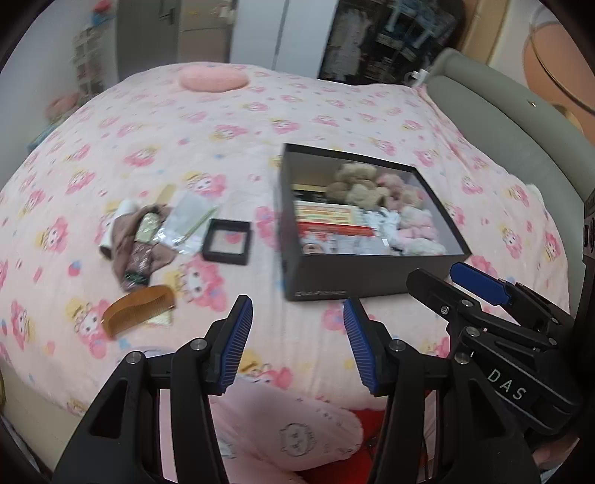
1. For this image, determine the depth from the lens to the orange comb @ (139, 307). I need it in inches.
9.8 in
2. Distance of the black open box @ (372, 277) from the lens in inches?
11.5 in
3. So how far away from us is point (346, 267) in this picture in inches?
10.3 in
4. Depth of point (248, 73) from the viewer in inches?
33.2 in
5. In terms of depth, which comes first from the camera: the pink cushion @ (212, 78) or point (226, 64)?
the pink cushion @ (212, 78)
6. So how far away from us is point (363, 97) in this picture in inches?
36.0 in
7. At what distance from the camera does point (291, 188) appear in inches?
11.7 in
